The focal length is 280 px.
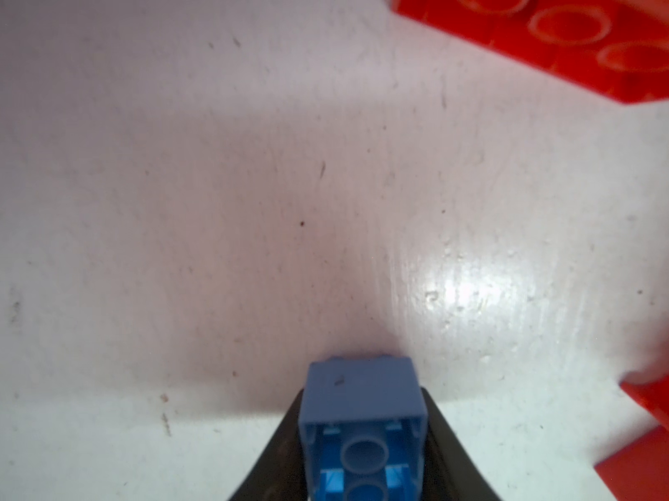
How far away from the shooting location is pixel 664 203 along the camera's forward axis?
2.72 inches

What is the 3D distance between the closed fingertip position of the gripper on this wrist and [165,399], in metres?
0.066

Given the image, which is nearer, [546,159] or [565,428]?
[546,159]

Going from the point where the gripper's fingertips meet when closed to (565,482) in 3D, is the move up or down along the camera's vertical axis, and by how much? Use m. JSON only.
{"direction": "down", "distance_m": 0.041}

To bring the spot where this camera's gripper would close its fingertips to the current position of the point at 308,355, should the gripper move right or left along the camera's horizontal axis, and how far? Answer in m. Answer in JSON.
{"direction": "left", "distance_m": 0.017}

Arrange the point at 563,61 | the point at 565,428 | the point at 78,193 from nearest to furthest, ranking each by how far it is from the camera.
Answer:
the point at 563,61 → the point at 78,193 → the point at 565,428

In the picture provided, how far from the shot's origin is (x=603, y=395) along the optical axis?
9.3 cm

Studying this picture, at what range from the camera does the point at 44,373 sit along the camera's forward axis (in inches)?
3.90

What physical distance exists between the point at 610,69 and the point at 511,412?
10.2cm

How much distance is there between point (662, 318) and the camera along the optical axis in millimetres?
81

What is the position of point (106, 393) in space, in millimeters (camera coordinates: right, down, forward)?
(-75, 44, 101)

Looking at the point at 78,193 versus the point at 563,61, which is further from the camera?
the point at 78,193

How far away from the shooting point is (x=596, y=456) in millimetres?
103

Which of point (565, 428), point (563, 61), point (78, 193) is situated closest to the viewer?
point (563, 61)

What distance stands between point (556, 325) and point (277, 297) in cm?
8.9

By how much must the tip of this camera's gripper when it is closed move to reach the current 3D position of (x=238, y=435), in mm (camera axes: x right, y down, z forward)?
(-44, 13, 10)

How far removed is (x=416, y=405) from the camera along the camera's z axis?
0.239 ft

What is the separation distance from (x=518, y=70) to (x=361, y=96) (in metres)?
0.037

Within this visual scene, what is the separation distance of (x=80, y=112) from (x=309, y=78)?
55mm

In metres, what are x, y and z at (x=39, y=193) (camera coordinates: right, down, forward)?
(-0.075, -0.014, 0.079)

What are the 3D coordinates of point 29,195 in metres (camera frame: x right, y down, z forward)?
(-0.077, -0.013, 0.079)

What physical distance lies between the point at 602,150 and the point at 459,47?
4.5 cm

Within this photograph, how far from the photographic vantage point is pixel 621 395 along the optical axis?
93mm

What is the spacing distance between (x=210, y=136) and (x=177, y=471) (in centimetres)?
11.5

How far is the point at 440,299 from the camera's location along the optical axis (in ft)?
0.276

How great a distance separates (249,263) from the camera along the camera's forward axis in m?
0.083

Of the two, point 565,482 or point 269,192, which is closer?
point 269,192
